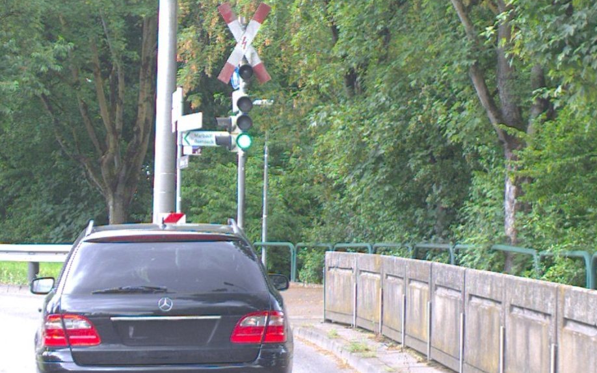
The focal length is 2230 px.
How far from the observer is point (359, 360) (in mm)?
22840

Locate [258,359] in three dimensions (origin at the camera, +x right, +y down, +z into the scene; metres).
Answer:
(-0.26, 1.10, 14.25)

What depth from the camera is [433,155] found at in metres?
36.4

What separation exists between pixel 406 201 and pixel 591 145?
13.1m

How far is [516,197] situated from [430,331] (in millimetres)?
11053

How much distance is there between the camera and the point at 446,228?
38272 millimetres

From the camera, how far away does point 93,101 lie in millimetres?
62935

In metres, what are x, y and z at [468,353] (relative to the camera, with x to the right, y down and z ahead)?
(1.42, 1.39, 18.62)

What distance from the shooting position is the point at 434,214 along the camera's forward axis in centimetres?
3934

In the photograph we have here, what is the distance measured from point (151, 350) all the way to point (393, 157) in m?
23.9

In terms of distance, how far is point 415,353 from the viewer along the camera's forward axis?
2163cm

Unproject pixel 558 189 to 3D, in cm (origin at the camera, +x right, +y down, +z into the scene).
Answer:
(325, 4, 2789)

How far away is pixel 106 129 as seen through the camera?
63100 millimetres

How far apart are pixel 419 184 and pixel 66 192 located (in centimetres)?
2844

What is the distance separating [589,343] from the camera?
42.7 ft

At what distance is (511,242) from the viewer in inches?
1256
